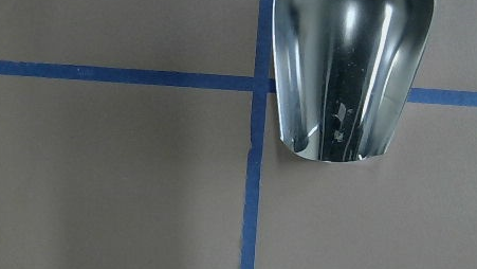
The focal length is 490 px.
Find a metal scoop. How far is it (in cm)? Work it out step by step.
Location: (354, 3)
Edge pixels: (273, 22), (429, 22)
Apparent span = 429 - 273 = 156 px
Real span ~ 9.5 cm
Depth = focal length * real span / apparent span = 490 * 9.5 / 156 = 29.8 cm
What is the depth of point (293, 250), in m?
0.34
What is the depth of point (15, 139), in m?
0.34
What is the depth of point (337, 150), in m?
0.32
